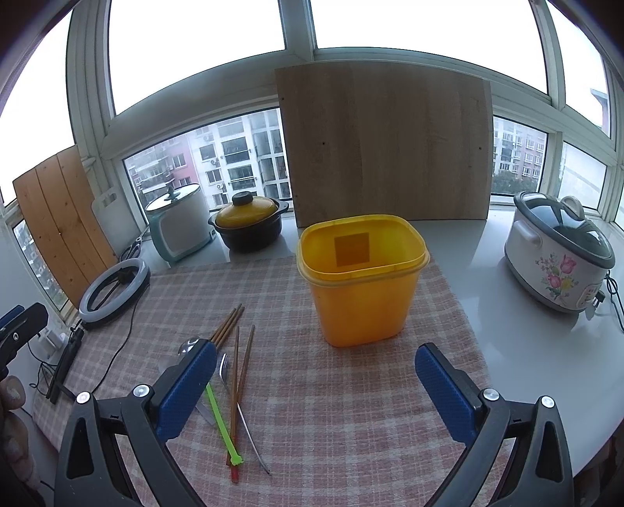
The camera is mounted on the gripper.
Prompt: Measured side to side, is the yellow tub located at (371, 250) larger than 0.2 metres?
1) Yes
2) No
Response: 2) No

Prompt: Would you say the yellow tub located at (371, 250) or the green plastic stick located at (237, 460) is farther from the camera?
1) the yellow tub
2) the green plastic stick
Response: 1) the yellow tub

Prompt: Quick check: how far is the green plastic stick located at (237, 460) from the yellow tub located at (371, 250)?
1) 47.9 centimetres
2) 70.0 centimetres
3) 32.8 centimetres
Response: 3) 32.8 centimetres

